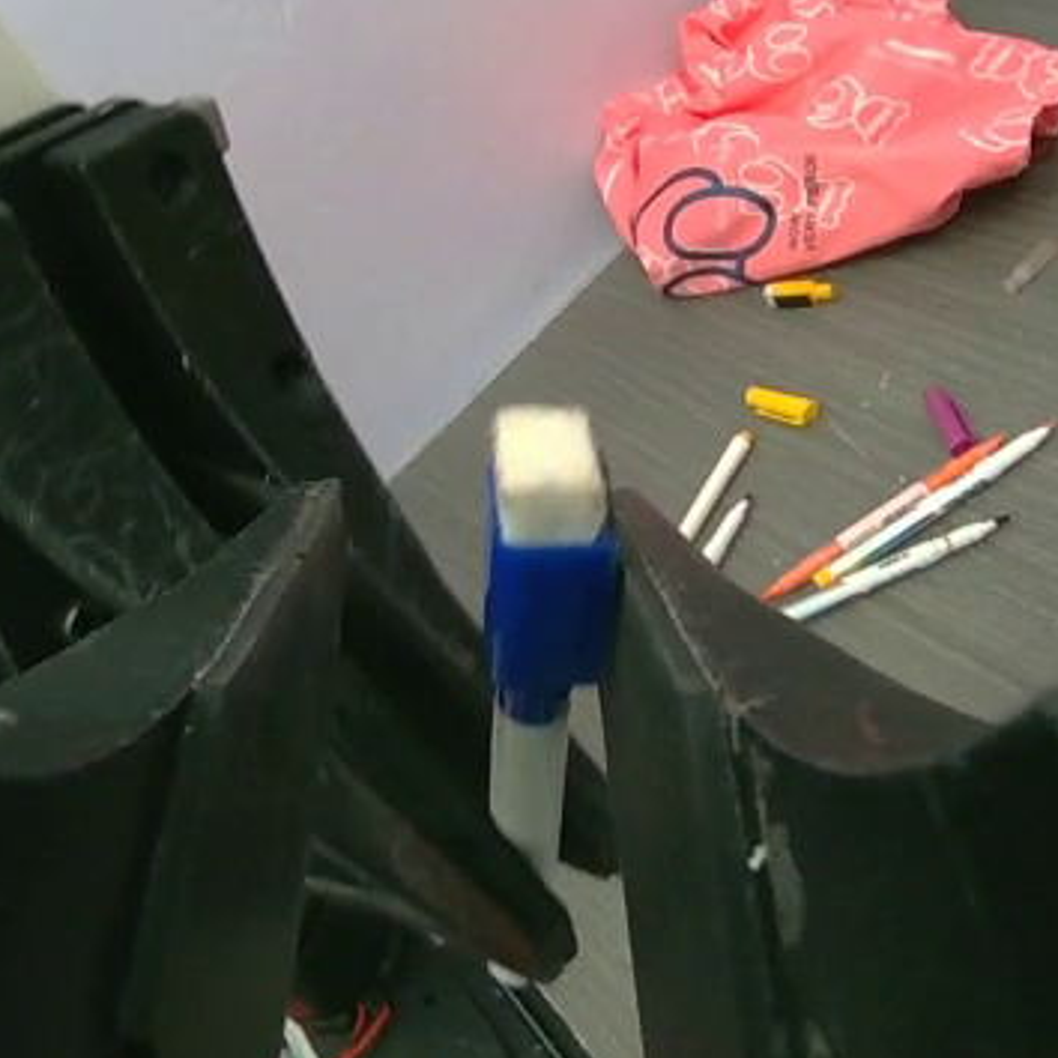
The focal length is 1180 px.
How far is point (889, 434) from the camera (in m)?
0.595
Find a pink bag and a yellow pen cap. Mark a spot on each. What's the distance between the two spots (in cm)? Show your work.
Pink bag: pixel (832, 115), depth ≈ 69.4 cm
Yellow pen cap: pixel (784, 407), depth ≈ 63.1 cm
Offset across the image ≈ 17.7 cm
Depth offset = 69.4 − 63.1 = 6.3 cm
Straight-line distance = √(offset across the image² + depth offset²) = √(17.7² + 6.3²) = 18.8 cm
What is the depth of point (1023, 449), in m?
0.542
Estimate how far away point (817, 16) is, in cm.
73.8
